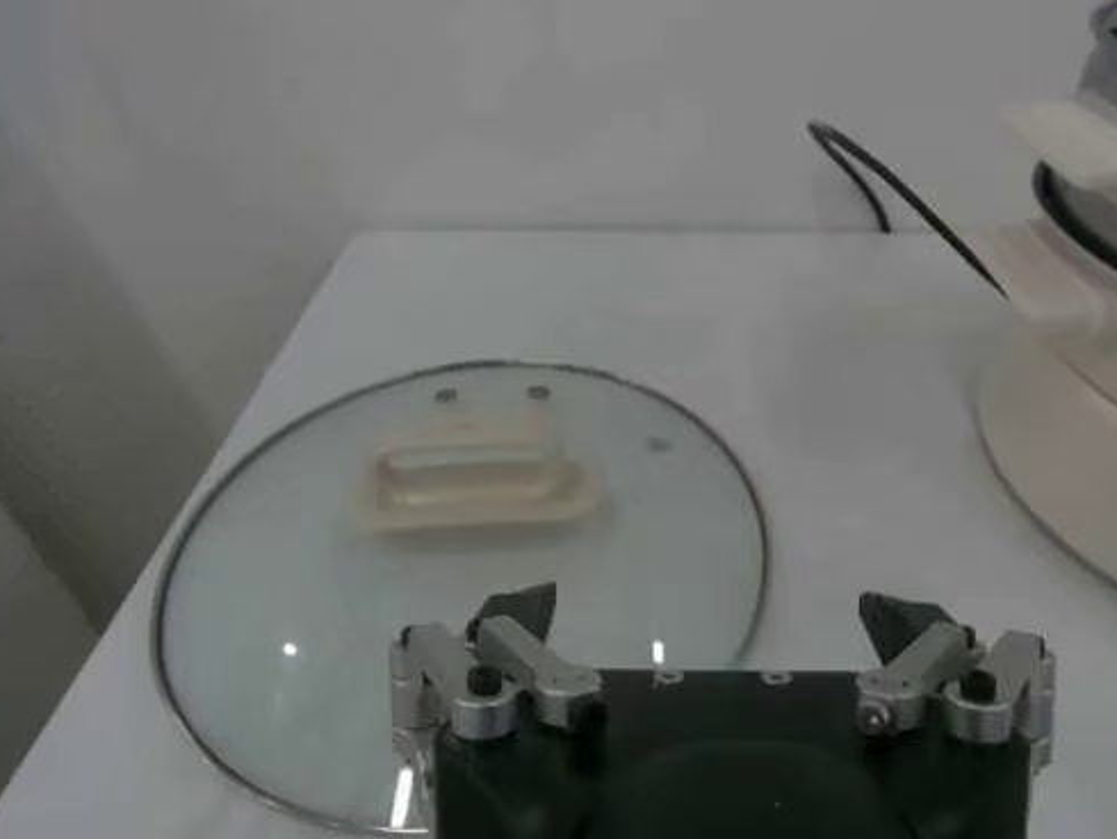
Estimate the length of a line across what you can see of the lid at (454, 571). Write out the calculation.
True size ~ 27.8 cm
Edge pixels: (177, 714), (714, 438)
Size in the image = sqrt((714 - 177)**2 + (714 - 438)**2) = 604 px
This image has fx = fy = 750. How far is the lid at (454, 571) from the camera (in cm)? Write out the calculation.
Depth = focal length * true size / size in the image = 750 * 27.8 / 604 = 34.5 cm
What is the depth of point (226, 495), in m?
0.38
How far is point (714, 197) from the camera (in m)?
0.62
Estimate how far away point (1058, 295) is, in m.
0.32
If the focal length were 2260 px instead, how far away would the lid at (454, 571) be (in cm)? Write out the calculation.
Depth = focal length * true size / size in the image = 2260 * 27.8 / 604 = 104.0 cm
